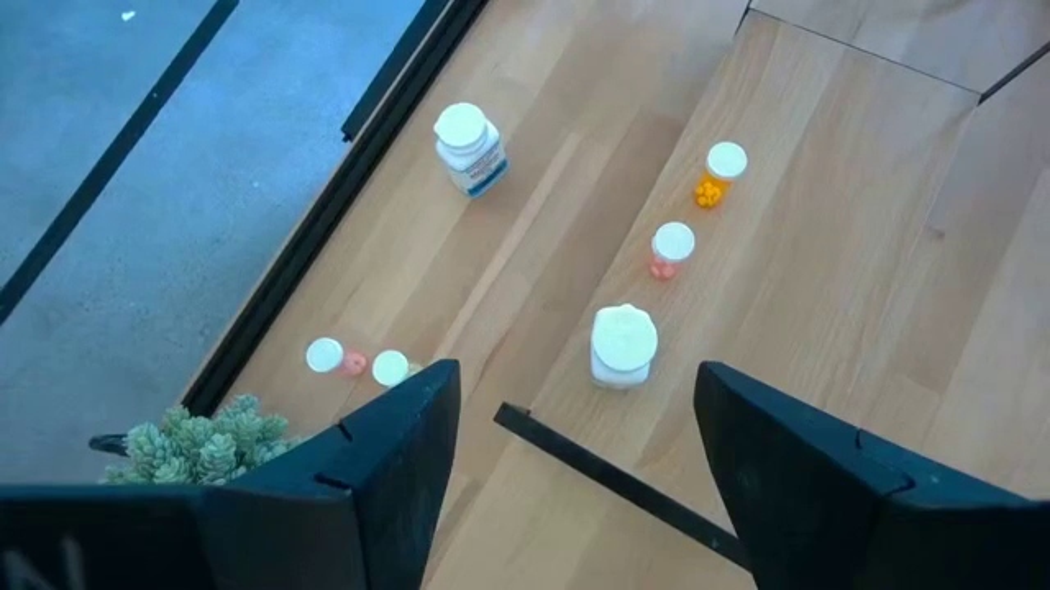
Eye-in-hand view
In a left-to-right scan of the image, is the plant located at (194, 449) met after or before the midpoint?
before
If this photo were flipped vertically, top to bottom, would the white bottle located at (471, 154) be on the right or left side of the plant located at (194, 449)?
right
